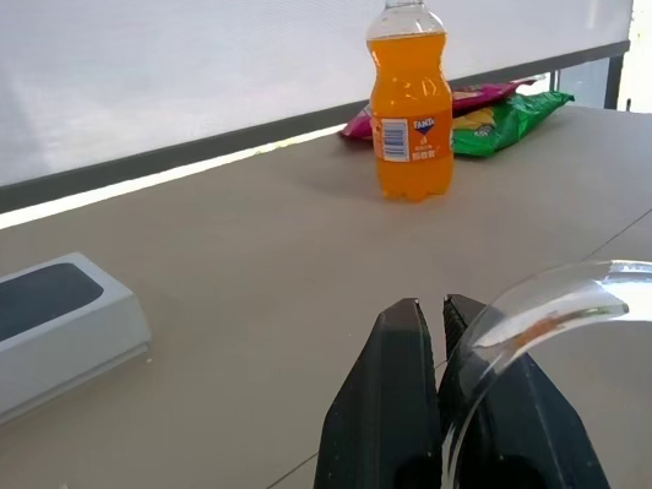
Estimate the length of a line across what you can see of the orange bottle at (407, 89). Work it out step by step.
True size ≈ 5.8 cm
Endpoints: (373, 91), (449, 88)
Apparent size = √((449 − 373)² + (91 − 88)²) = 76 px
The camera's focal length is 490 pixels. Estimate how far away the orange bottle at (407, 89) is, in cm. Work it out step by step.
Distance from the camera = focal length × true size ÷ apparent size = 490 × 5.8 ÷ 76 = 37.4 cm
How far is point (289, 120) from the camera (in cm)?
75.2
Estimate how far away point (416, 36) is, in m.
0.344
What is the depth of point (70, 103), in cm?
54.9
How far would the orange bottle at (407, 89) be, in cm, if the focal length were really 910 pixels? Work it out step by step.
Distance from the camera = focal length × true size ÷ apparent size = 910 × 5.8 ÷ 76 = 69.4 cm
